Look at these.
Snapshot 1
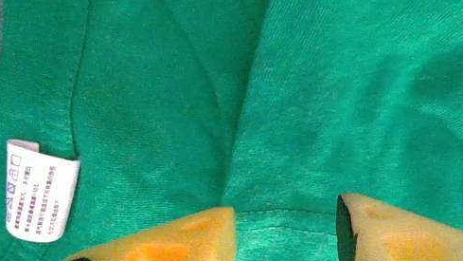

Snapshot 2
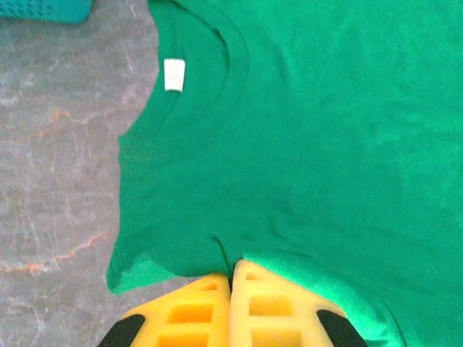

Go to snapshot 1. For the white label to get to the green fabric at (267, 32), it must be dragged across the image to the right.
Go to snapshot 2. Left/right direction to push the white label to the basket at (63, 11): left.
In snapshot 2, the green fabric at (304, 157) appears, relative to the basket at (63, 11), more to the right.
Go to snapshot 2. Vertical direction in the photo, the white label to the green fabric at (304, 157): down.
